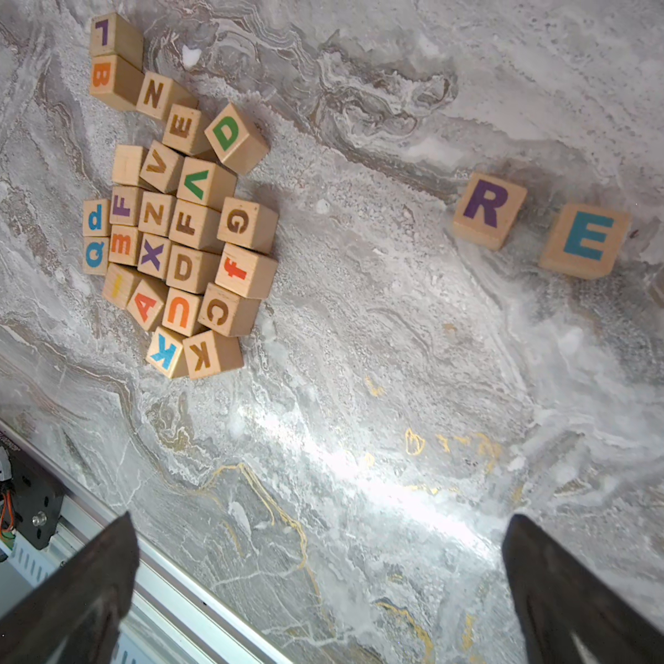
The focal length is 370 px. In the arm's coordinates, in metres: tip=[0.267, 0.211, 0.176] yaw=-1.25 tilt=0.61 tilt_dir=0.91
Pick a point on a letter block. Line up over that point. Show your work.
Letter block: pixel (589, 231)
Spot straight below the gripper: (407, 416)
Gap right in the image ≈ 0.094 m
Gap up in the image ≈ 0.098 m
Image right, in the arm's axes = (cos(yaw), sin(yaw)) = (cos(-1.25), sin(-1.25)) = (0.315, -0.949)
Image up, in the arm's axes = (-sin(yaw), cos(yaw)) = (0.949, 0.315)
Move = gap right * image right + gap up * image up = 0.094 * (0.315, -0.949) + 0.098 * (0.949, 0.315) = (0.123, -0.058) m
Target = tip + move = (0.267, 0.211) + (0.123, -0.058) = (0.390, 0.153) m
Length of the move = sqrt(0.123^2 + (-0.058)^2) = 0.136 m
Lined up already (within 0.02 m)? 0.136 >= 0.02, so no
